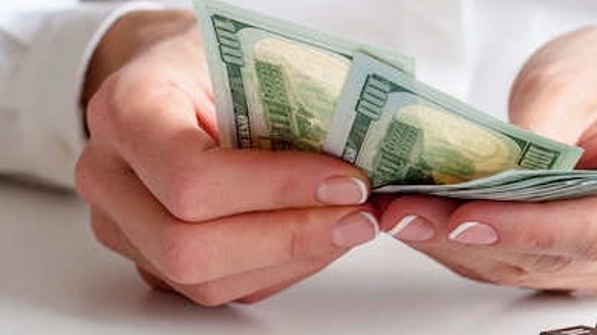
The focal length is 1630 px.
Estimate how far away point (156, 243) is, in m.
0.528
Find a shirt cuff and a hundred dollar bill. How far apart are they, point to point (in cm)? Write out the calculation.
Shirt cuff: pixel (60, 87), depth ≈ 71.6 cm
Hundred dollar bill: pixel (570, 179), depth ≈ 47.9 cm
Gap across the image ≈ 21.6 cm
Depth gap = 71.6 − 47.9 = 23.7 cm
Distance = √(gap across the image² + depth gap²) = √(21.6² + 23.7²) = 32.1 cm
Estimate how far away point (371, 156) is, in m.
0.503
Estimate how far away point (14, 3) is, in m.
0.767
